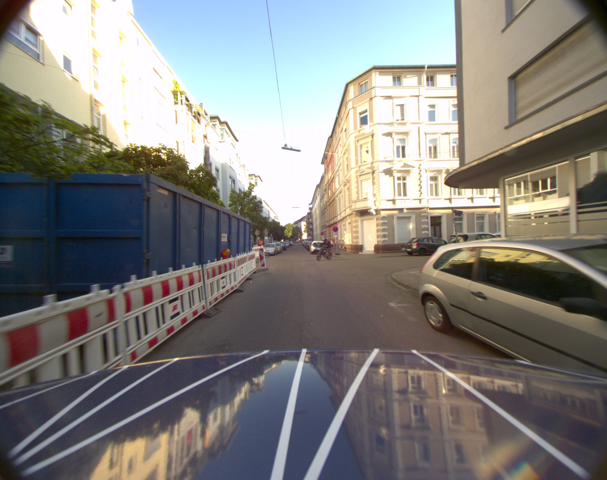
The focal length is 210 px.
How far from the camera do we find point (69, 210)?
115 inches

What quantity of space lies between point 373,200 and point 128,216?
62.3 ft

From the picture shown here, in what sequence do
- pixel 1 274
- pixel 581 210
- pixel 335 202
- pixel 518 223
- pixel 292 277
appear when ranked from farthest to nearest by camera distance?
pixel 335 202 > pixel 292 277 > pixel 518 223 > pixel 581 210 > pixel 1 274

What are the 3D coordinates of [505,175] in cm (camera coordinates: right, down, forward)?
(560, -186, 595)

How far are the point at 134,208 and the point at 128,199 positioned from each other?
0.18 m

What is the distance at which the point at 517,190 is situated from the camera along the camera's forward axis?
19.2ft

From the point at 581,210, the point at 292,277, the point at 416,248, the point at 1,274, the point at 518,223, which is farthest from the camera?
the point at 416,248

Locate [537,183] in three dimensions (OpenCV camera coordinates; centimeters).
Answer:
(781, -197, 716)

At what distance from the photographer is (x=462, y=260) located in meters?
2.92

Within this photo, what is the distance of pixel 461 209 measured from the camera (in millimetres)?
20041

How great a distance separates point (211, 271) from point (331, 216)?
33.2 meters

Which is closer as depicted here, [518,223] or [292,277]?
[518,223]

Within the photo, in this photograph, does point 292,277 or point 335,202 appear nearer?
point 292,277

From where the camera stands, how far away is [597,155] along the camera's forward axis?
411 centimetres

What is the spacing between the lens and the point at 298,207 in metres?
36.4

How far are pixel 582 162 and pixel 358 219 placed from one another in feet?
52.6

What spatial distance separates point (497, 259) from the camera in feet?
8.07

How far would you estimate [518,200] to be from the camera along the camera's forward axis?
19.1ft

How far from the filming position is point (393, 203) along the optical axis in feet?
64.2

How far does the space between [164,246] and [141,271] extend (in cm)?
67

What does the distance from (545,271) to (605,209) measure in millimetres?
4254

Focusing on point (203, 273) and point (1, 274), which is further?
point (203, 273)

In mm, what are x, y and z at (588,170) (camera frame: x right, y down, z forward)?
(7709, -1941, 5784)
